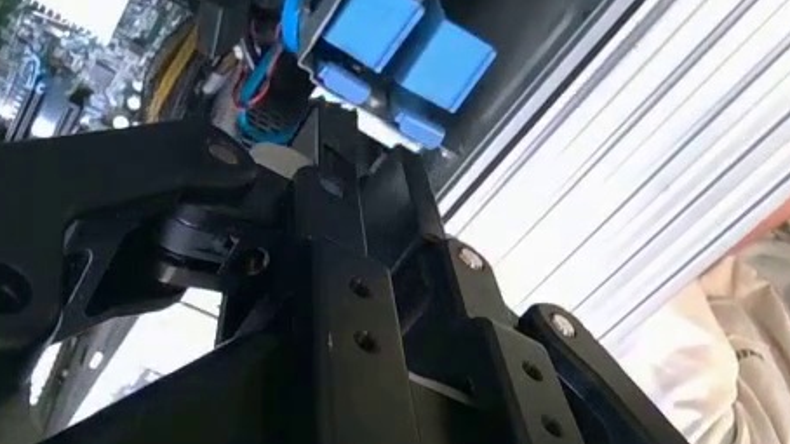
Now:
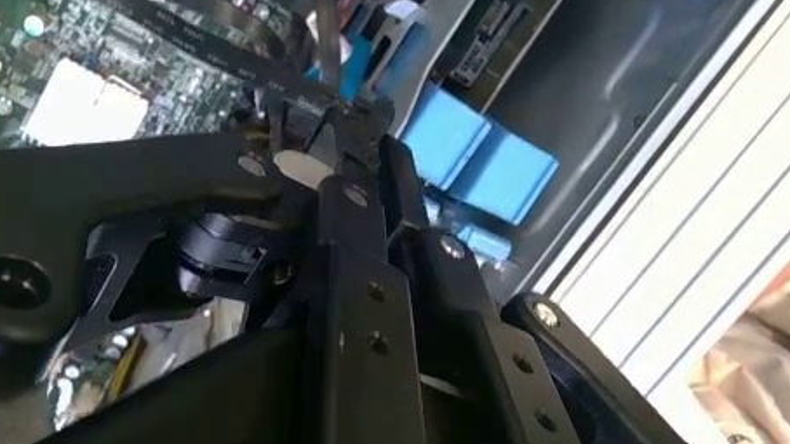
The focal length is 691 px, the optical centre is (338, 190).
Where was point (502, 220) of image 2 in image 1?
[438, 107]
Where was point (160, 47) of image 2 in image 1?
out of view
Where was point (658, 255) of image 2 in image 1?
[668, 161]
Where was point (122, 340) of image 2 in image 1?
hidden
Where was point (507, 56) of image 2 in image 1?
out of view
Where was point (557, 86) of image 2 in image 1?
out of view
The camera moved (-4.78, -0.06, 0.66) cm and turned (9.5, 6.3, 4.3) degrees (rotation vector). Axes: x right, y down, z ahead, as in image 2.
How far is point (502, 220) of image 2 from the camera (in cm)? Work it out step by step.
Same point in image 1: (438, 107)
Lens distortion: small
Corrected for the turn = (438, 107) rotated by (-9.5, -6.3, -4.3) degrees = (359, 218)
Disparity in x = 359 - 502 = -143 px
Pixels from centre = 359 - 338 = 21 px
Depth = (focal length × move right - pixels from centre × move ahead) / disparity = (691 × (-4.78) - 21 × 0.66) / (-143) = (-3302.98 - 13.86) / (-143) = -3316.84 / (-143) = 23.2 cm
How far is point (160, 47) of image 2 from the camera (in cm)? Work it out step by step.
Same point in image 1: out of view, so can't triangulate
Depth by eye ≈ 31.9 cm
